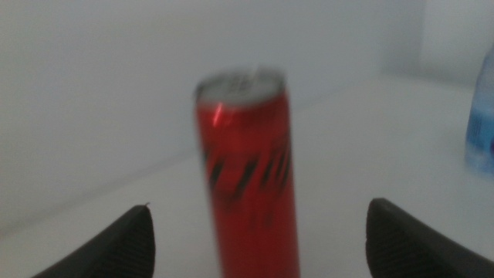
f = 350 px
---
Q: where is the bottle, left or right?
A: Right.
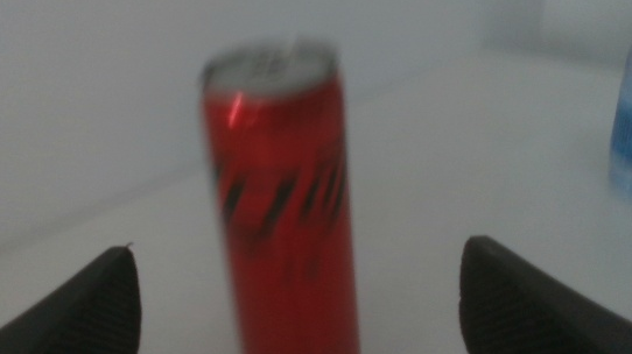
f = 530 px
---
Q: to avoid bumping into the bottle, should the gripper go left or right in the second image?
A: Left.
